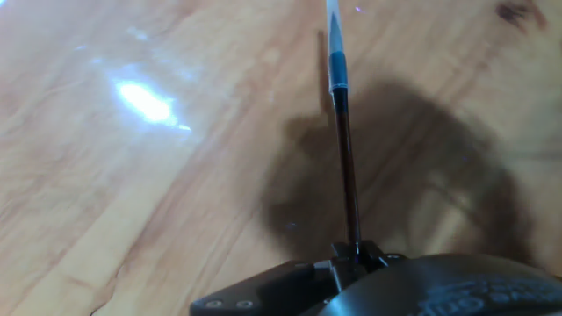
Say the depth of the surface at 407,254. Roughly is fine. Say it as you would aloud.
Forty-one centimetres.
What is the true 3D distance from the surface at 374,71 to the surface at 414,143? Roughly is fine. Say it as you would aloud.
Eight centimetres.
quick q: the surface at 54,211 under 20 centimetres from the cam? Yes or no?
No.
